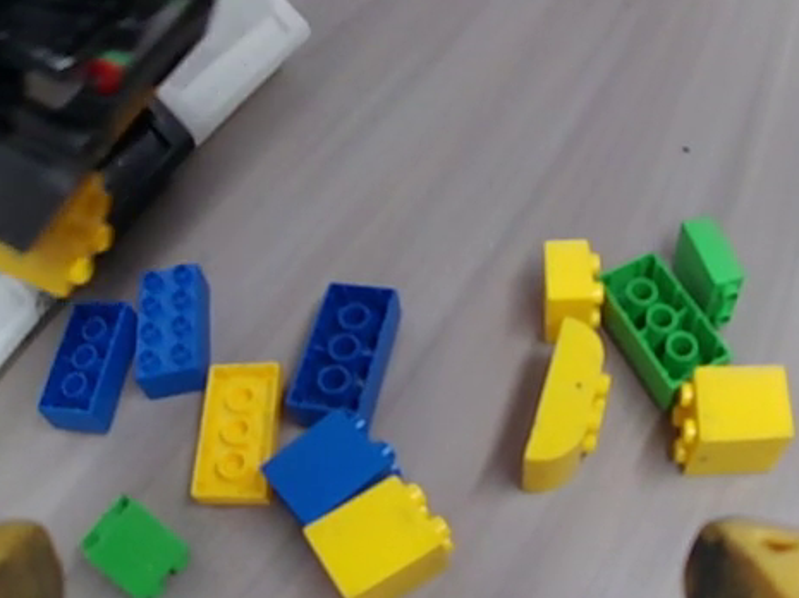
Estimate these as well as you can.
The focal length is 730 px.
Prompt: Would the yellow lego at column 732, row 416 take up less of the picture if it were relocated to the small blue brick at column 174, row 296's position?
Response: Yes.

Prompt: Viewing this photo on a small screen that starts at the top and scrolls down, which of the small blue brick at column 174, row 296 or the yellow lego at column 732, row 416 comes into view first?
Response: The small blue brick.

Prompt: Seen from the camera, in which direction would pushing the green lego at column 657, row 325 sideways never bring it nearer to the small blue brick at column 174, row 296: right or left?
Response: Right.

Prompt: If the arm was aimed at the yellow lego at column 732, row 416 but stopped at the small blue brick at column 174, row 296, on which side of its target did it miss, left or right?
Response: Left.

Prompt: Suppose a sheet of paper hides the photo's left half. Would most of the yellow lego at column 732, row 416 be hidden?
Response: No.

